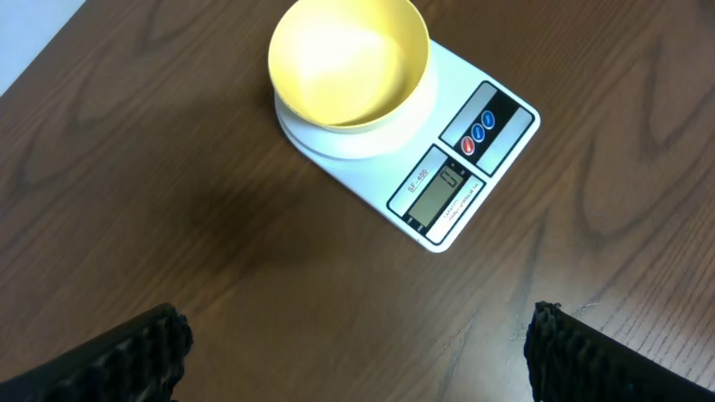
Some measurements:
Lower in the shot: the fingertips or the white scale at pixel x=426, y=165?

In the shot, the fingertips appear lower than the white scale at pixel x=426, y=165.

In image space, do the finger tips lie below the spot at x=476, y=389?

No.

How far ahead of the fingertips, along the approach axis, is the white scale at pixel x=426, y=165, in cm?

The forward offset of the white scale at pixel x=426, y=165 from the gripper's fingertips along the tool axis is 21.5 cm.

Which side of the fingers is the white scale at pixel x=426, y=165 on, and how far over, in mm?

The lateral offset of the white scale at pixel x=426, y=165 from the gripper fingertips is 56 mm to the right.

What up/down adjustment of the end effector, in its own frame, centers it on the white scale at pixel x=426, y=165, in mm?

For the arm to point straight at the white scale at pixel x=426, y=165, its up/down shift in the gripper's frame is 35 mm down.

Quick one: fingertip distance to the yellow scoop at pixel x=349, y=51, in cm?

The gap from the gripper tips to the yellow scoop at pixel x=349, y=51 is around 26.4 cm.

